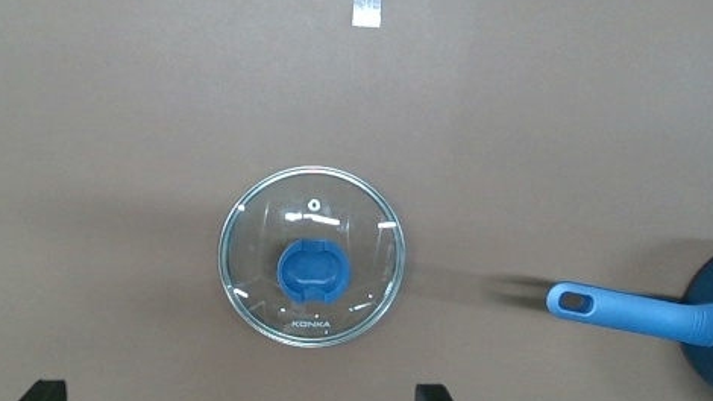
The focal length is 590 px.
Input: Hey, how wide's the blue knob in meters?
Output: 0.061 m
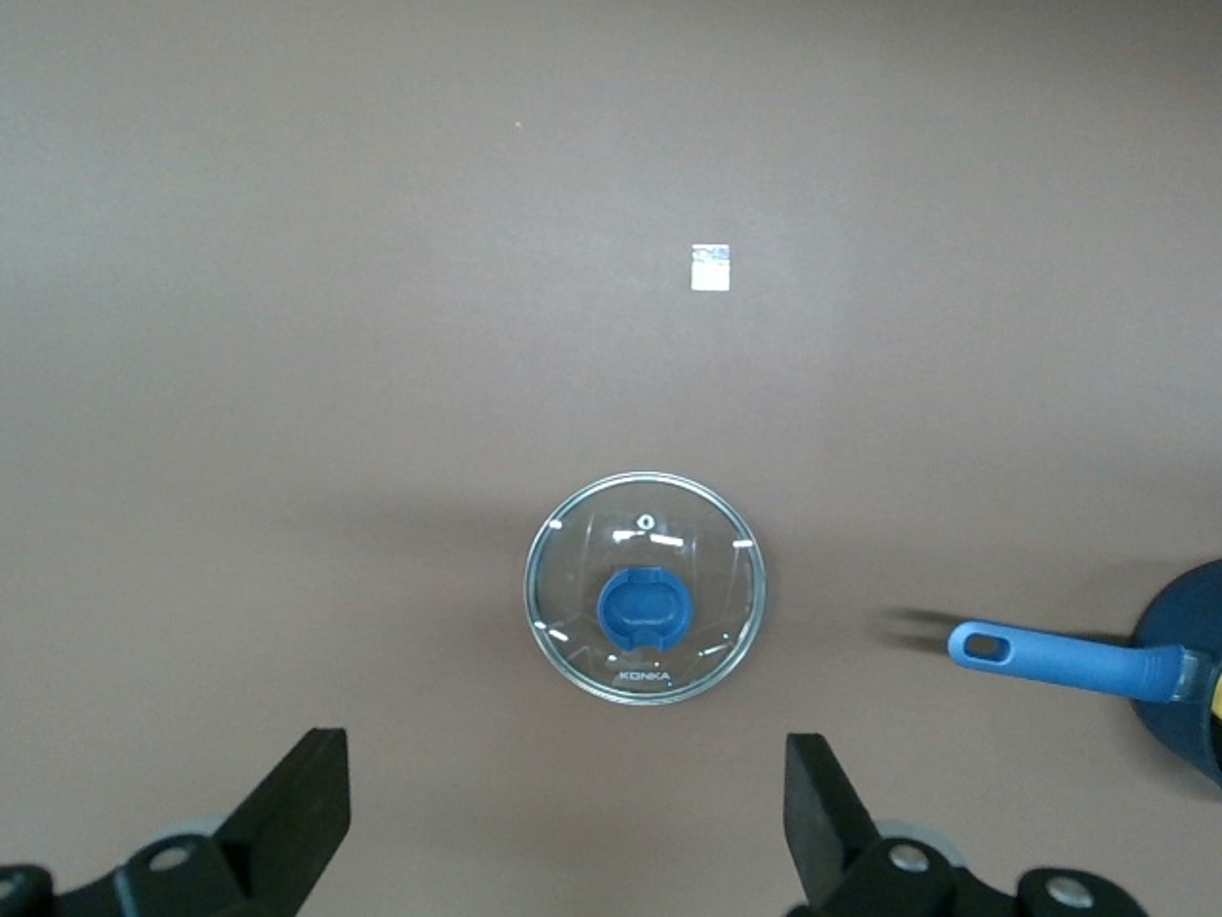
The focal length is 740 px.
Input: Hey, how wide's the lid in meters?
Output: 0.169 m
